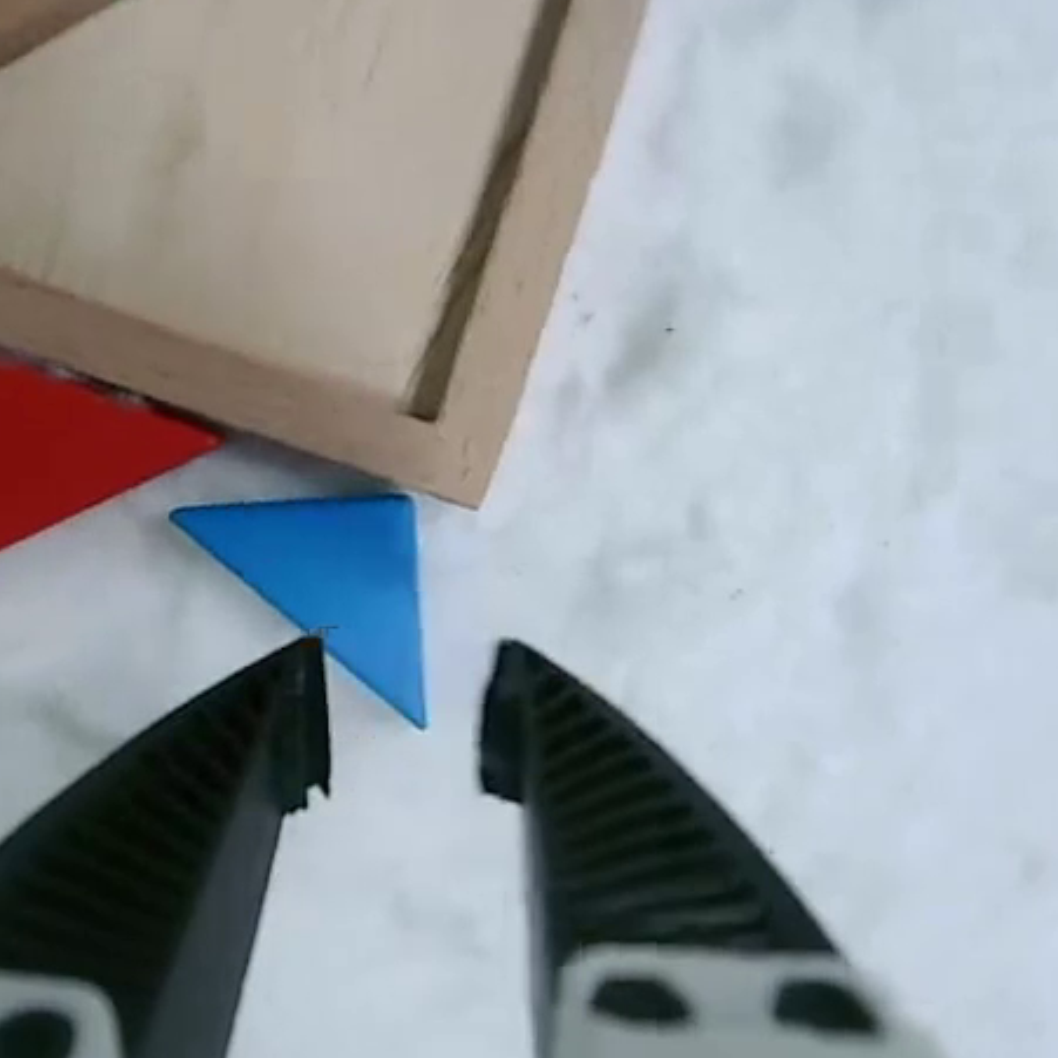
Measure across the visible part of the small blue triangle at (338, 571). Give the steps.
True span ≈ 2.5 cm
Edges: (293, 625), (404, 495)
Apparent span = √((404 − 293)² + (625 − 495)²) = 171 px
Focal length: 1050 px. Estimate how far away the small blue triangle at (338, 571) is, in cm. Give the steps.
Distance from the camera = focal length × true span ÷ apparent span = 1050 × 2.5 ÷ 171 = 15.4 cm
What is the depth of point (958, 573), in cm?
15.8
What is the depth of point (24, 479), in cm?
14.6
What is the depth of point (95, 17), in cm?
14.2
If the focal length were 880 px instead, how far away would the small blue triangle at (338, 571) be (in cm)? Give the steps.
Distance from the camera = focal length × true span ÷ apparent span = 880 × 2.5 ÷ 171 = 12.9 cm
